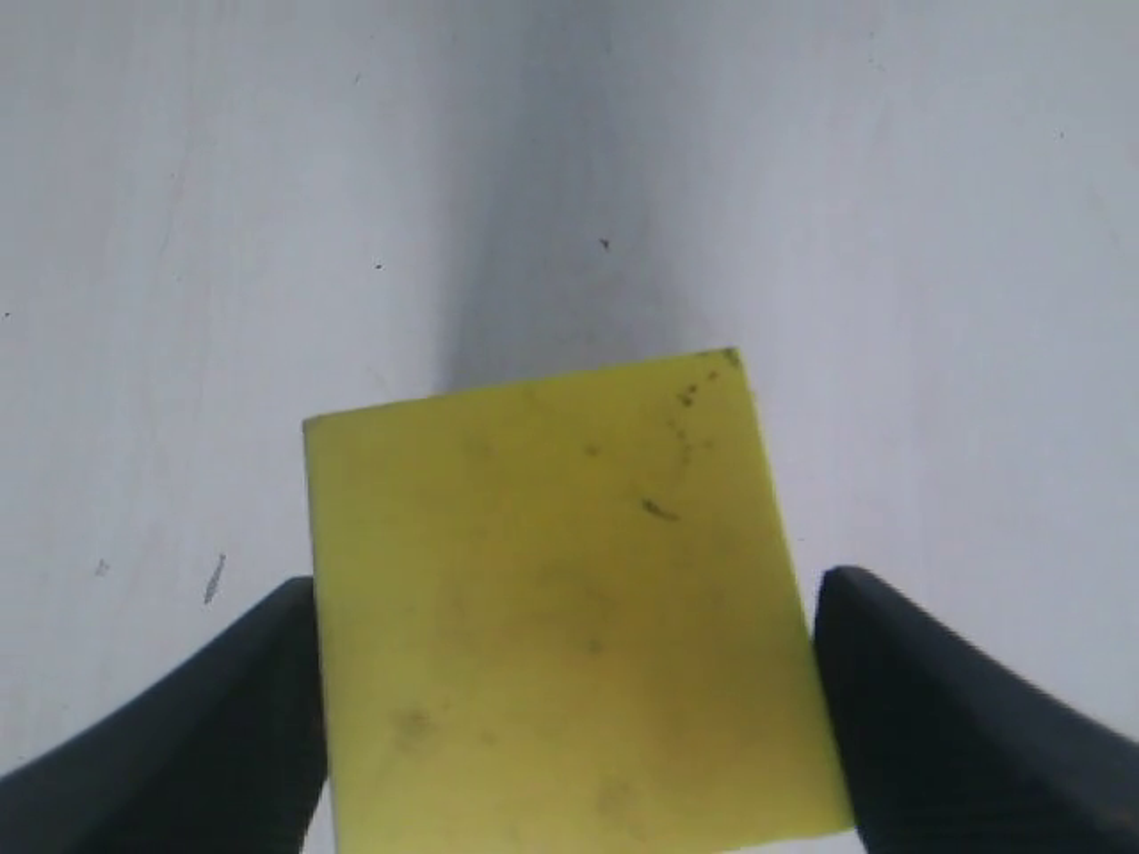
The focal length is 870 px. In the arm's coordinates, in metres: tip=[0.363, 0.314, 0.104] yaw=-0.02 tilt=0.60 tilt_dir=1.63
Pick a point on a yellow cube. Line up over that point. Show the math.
Yellow cube: at (554, 589)
Going straight down, the gripper lands at: (578, 639)
Error right in the picture ≈ -0.003 m
Error up in the picture ≈ 0.007 m
Picture right, in the arm's axes = (cos(yaw), sin(yaw)) = (cos(-0.02), sin(-0.02)) = (1.000, -0.020)
Picture up, in the arm's axes = (-sin(yaw), cos(yaw)) = (0.020, 1.000)
Move = error right * picture right + error up * picture up = -0.003 * (1.000, -0.020) + 0.007 * (0.020, 1.000) = (-0.003, 0.007) m
Goal = tip + move = (0.363, 0.314) + (-0.003, 0.007) = (0.360, 0.321) m
Length of the move = sqrt((-0.003)^2 + 0.007^2) = 0.008 m
Lined up already (within 0.02 m)? 0.008 < 0.02, so yes
